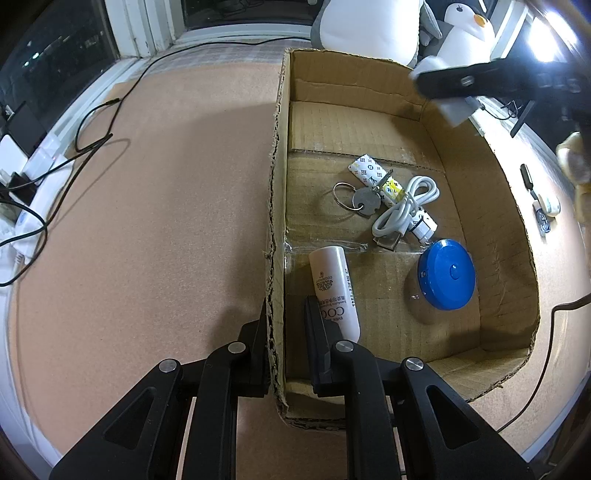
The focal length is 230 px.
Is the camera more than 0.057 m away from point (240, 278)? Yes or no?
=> Yes
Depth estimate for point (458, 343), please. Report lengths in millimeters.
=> 123 mm
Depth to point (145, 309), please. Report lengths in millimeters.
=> 128 mm
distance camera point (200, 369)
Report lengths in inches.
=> 3 in
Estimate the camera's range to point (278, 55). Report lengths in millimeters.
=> 265 mm
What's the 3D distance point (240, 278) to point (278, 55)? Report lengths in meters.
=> 0.34 m
